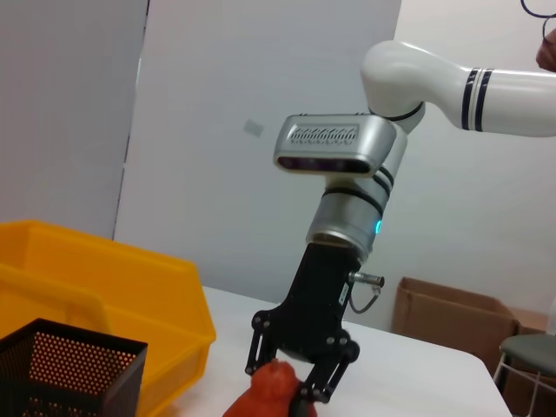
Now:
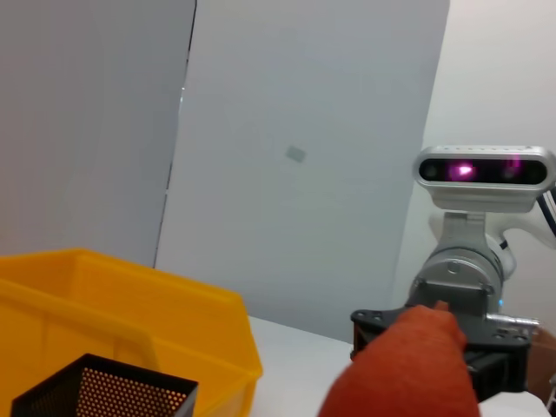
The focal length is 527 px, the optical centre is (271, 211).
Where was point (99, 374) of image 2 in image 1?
[51, 338]
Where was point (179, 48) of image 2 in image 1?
[134, 18]
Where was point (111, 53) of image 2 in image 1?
[63, 22]
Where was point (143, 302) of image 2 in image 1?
[98, 272]
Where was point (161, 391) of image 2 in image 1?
[111, 352]
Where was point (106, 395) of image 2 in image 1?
[58, 358]
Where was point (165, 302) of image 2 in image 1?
[120, 272]
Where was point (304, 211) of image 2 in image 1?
[262, 184]
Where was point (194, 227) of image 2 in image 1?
[152, 200]
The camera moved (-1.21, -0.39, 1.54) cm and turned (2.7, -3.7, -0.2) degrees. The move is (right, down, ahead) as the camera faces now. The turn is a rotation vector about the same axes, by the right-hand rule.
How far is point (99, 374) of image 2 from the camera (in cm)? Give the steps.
Match in image 1: (51, 338)
Lens distortion: small
Corrected for the turn = (51, 338) rotated by (-2.7, 3.7, 0.2) degrees = (87, 360)
Shift in y = 360 - 374 = -14 px
Pixels from centre = 360 - 211 = 149 px
Depth = (focal length * move down - pixels from centre * move ahead) / shift = (527 * (-0.39) - 149 * 1.54) / (-14) = (-205.53 - 229.46) / (-14) = -434.99 / (-14) = 31.1 cm
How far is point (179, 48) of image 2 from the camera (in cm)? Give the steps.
Match in image 1: (134, 18)
Lens distortion: small
Corrected for the turn = (134, 18) rotated by (-2.7, 3.7, 0.2) degrees = (172, 48)
Shift in x = 172 - 179 = -7 px, too small to triangulate
Depth ≈ 82.0 cm
